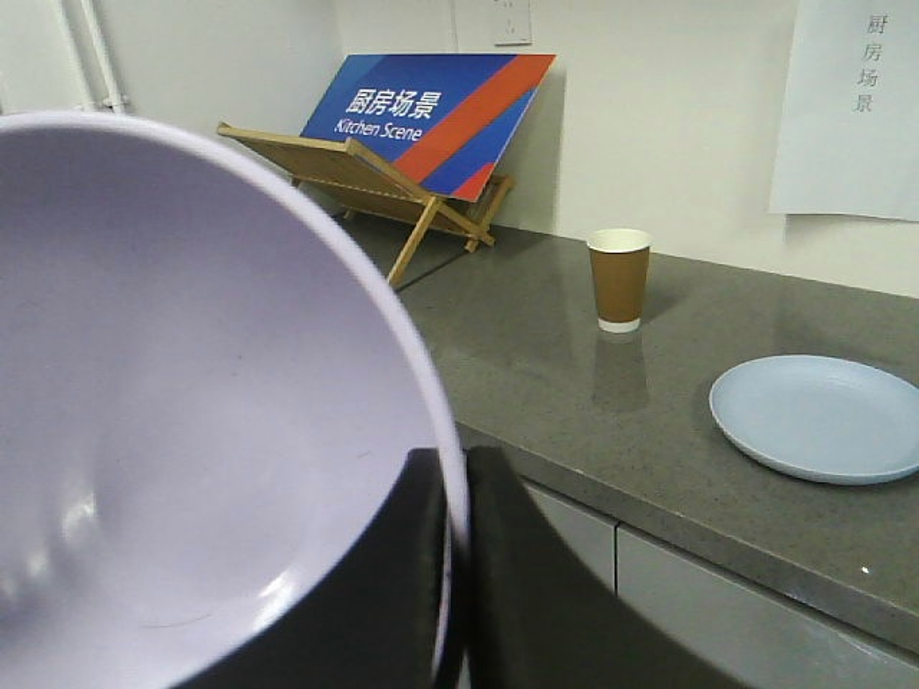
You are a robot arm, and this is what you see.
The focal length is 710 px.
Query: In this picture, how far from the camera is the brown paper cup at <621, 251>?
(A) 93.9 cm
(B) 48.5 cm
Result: (A)
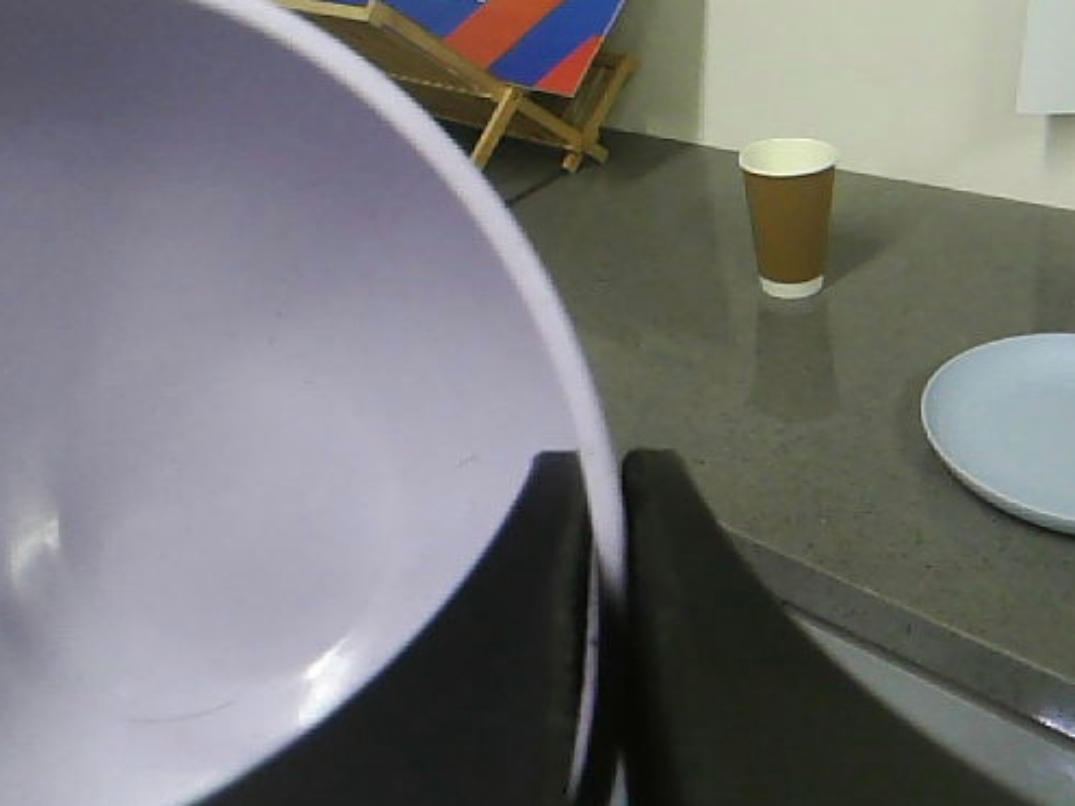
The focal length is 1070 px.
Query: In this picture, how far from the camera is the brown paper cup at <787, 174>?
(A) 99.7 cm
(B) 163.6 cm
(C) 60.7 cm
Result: (A)
